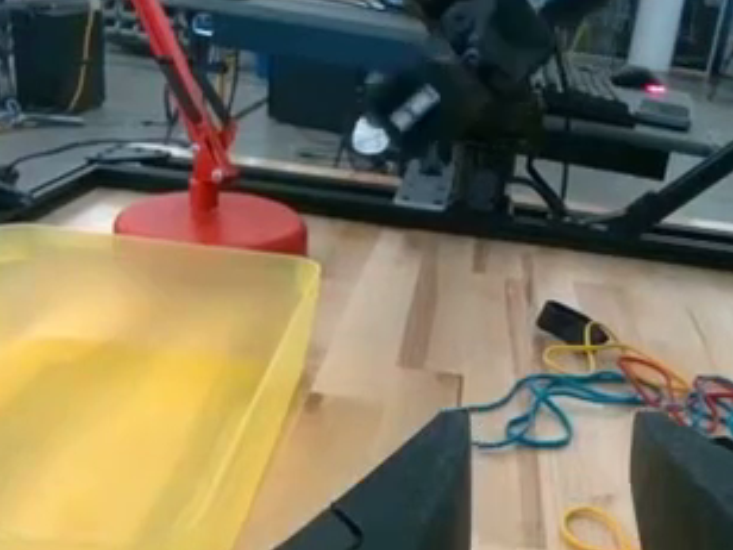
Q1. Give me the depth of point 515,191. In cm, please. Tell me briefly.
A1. Point 515,191 sits 59.9 cm from the camera.

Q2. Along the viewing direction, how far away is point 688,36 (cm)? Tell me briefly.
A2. From the lens, point 688,36 is about 299.6 cm away.

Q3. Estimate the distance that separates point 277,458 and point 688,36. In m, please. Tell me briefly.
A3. Point 277,458 and point 688,36 sit about 3.172 m from each other.

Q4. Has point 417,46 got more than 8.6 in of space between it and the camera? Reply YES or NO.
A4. YES.

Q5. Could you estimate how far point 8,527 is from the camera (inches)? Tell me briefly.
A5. The range from the camera to point 8,527 is 11.0 in.

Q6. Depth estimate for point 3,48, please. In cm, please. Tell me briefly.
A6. In this image, the depth of point 3,48 is roughly 339.9 cm.

